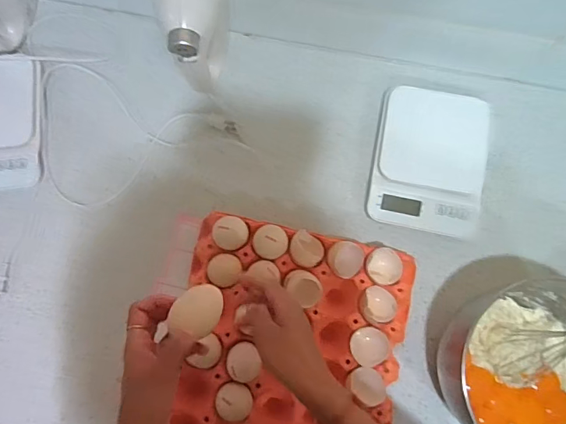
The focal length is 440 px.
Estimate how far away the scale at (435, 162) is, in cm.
60.9
